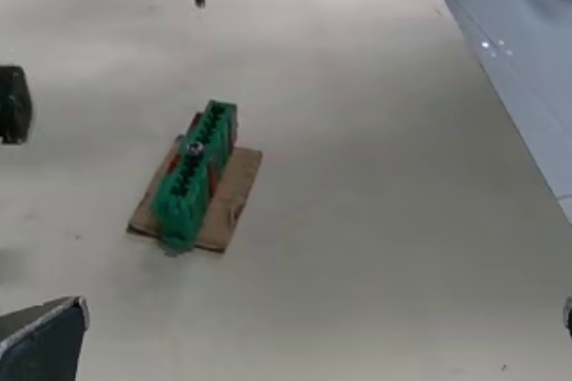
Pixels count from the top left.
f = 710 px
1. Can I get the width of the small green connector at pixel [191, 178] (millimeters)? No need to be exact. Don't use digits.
thirteen millimetres
